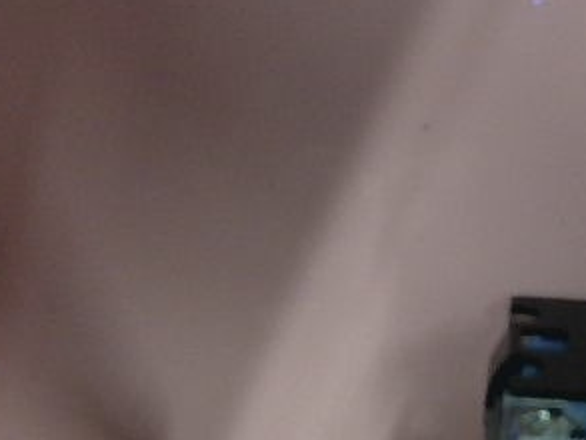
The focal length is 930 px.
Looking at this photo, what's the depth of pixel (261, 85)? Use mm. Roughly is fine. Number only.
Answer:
133
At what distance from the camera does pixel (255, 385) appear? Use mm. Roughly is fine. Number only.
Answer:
150
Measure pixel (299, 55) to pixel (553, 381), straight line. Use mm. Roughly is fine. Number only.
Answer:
56
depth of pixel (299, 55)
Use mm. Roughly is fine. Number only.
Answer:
130
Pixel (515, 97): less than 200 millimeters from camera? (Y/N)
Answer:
Y
